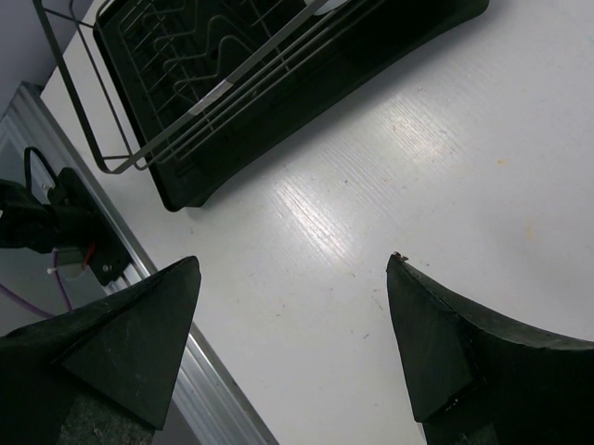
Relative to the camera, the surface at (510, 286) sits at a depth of 34.1 cm.
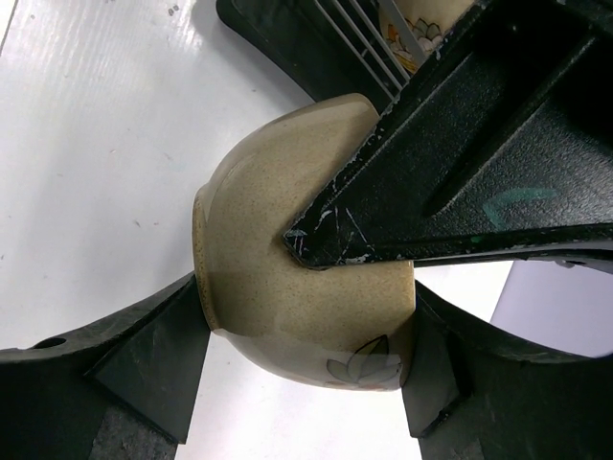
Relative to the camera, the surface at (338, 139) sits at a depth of 10.8 cm.
